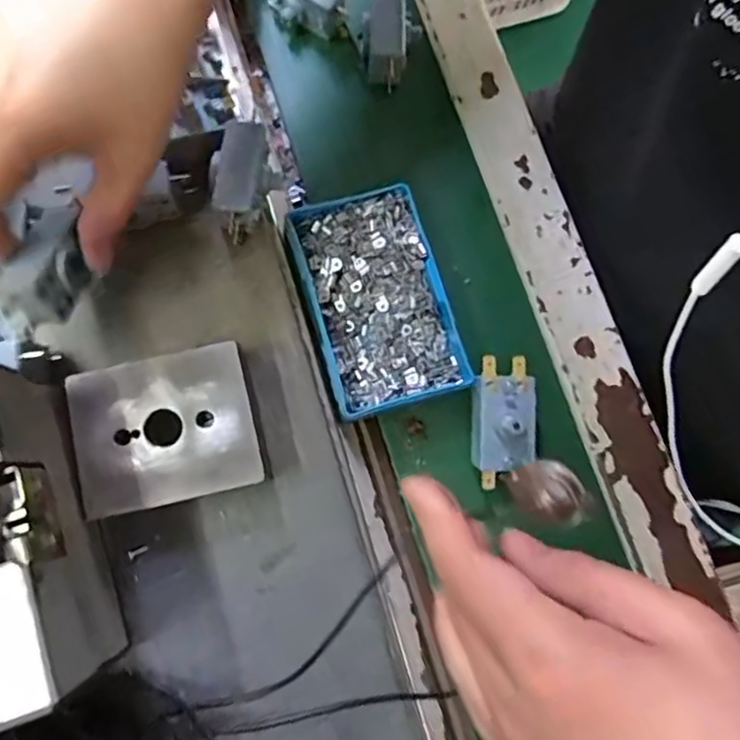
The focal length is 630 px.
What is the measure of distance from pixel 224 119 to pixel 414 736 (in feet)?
1.010

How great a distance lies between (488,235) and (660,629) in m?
0.230

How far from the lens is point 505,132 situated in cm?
37.1

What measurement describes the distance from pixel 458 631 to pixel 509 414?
0.447ft

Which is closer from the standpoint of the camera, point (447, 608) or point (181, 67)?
point (447, 608)

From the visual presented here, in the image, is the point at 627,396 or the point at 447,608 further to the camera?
the point at 627,396

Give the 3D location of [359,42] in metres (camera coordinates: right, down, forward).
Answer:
(-0.007, -0.194, 0.367)

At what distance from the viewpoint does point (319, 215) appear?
0.334 meters

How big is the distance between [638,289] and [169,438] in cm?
26.1

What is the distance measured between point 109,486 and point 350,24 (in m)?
0.289

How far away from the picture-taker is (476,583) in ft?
0.648

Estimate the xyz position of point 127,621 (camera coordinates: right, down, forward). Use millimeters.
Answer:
(-112, 115, 282)

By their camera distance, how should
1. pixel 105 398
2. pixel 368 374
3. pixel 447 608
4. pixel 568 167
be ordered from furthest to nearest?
pixel 568 167 > pixel 368 374 > pixel 105 398 > pixel 447 608

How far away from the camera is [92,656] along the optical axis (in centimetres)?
23.6

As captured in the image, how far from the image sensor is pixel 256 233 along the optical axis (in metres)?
0.317

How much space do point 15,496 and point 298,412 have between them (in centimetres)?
12.9

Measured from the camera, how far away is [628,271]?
14.09 inches

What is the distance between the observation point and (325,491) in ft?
0.985

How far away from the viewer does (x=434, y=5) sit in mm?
382

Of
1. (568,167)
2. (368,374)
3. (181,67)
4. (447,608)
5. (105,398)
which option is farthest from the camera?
(568,167)

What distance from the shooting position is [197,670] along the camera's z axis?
0.279 meters

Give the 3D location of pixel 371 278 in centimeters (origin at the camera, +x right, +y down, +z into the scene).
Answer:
(0.0, -4.9, 33.6)

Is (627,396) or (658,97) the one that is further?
(627,396)
